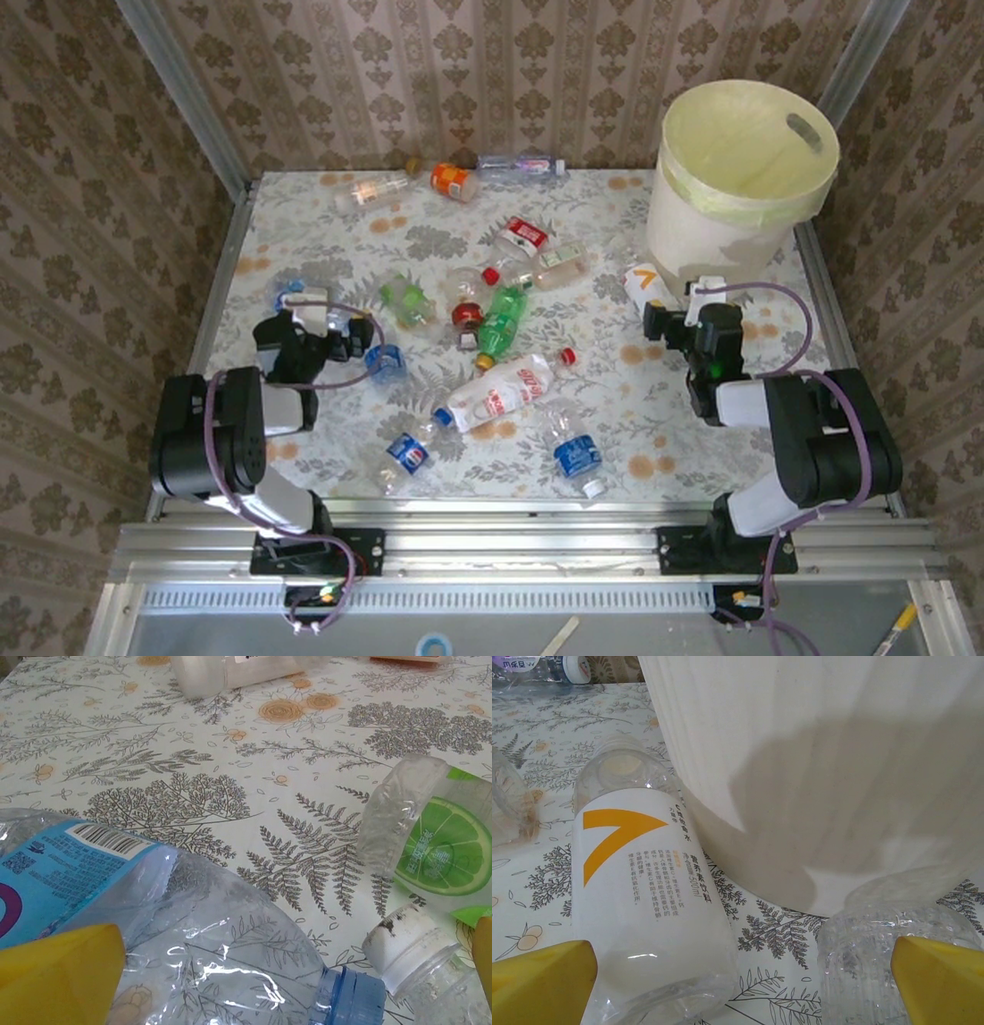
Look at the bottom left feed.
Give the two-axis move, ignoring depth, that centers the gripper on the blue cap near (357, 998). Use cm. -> right 2.0 centimeters / down 3.0 centimeters
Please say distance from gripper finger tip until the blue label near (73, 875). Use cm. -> 10.1 centimeters
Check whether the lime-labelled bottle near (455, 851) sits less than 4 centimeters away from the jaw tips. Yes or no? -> no
